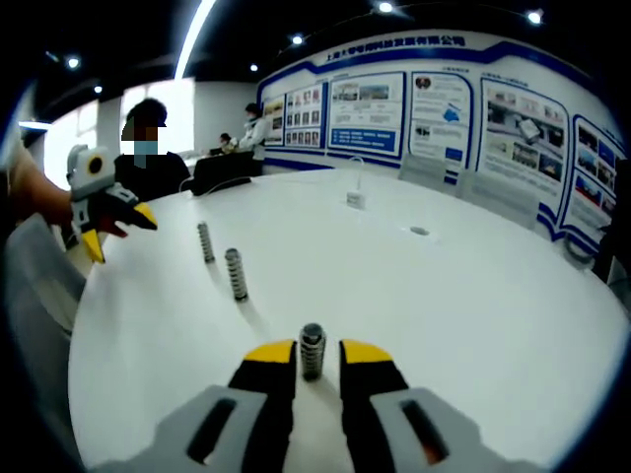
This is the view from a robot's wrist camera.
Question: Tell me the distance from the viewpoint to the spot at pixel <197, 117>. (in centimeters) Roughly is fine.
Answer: ~327 cm

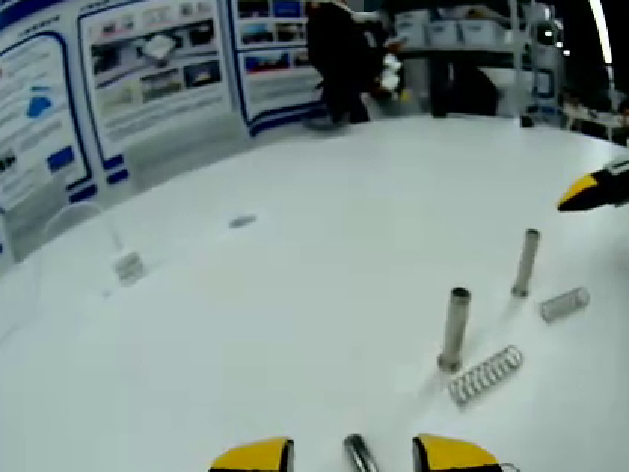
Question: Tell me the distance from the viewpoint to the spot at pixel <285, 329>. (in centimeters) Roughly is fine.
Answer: ~23 cm

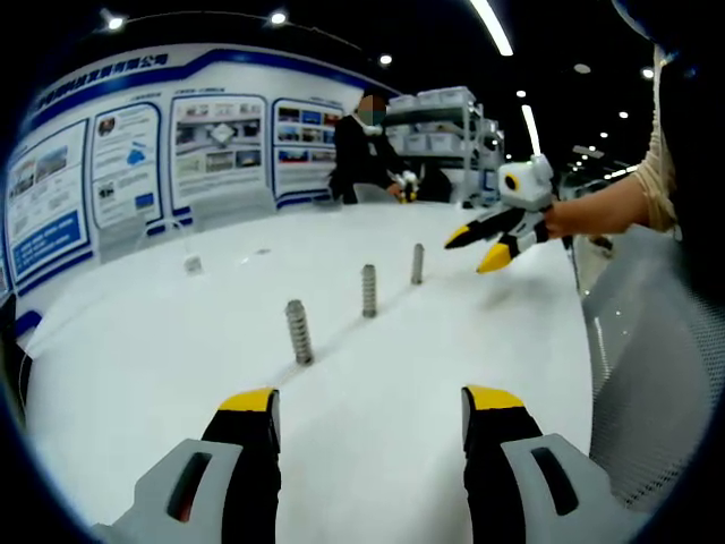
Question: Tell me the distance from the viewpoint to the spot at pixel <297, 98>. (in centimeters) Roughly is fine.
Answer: ~191 cm

